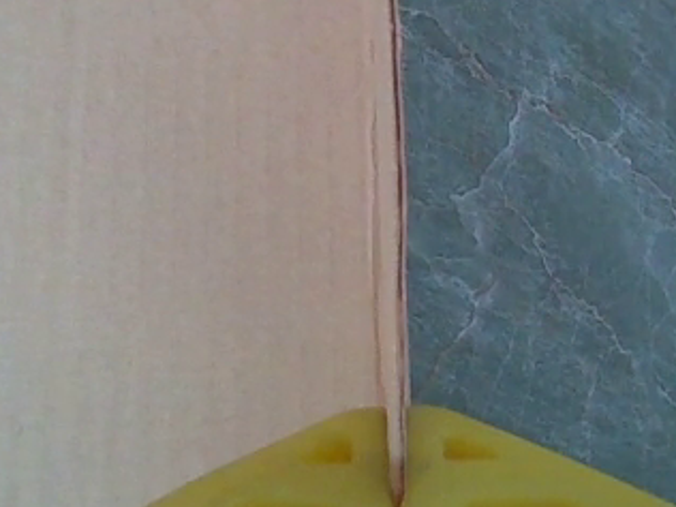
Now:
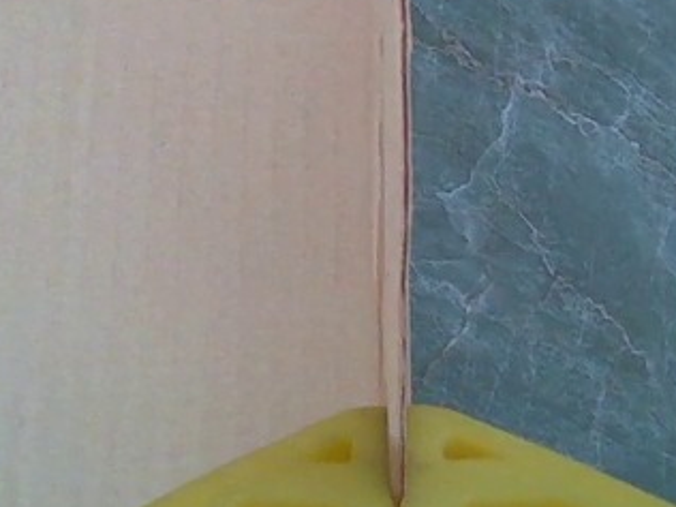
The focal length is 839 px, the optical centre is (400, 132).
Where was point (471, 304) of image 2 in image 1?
[479, 300]
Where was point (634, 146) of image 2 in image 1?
[626, 161]
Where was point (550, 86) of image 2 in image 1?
[554, 101]
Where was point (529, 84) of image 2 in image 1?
[534, 98]
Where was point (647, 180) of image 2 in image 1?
[637, 193]
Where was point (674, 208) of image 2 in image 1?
[661, 221]
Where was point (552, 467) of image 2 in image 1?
on the gripper
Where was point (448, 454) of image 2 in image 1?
on the gripper
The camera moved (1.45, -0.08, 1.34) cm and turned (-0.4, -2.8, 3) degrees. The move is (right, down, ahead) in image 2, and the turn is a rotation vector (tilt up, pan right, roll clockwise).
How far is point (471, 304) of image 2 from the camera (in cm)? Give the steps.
Same point in image 1: (479, 300)
Lens distortion: small
Corrected for the turn = (479, 300) rotated by (0.4, 2.8, -3) degrees = (529, 289)
Shift in x = 529 - 471 = 58 px
Pixels from centre = 529 - 400 = 129 px
Depth = (focal length * move right - pixels from centre * move ahead) / shift = (839 * 1.45 - 129 * 1.34) / 58 = (1216.55 - 172.86) / 58 = 1043.69 / 58 = 18.0 cm
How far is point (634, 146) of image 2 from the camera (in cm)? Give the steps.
Same point in image 1: (626, 161)
Lens distortion: small
Corrected for the turn = (626, 161) rotated by (0.4, 2.8, -3) degrees = (672, 142)
Shift in x = 672 - 634 = 38 px
Pixels from centre = 672 - 400 = 272 px
Depth = (focal length * move right - pixels from centre * move ahead) / shift = (839 * 1.45 - 272 * 1.34) / 38 = (1216.55 - 364.48) / 38 = 852.07 / 38 = 22.4 cm
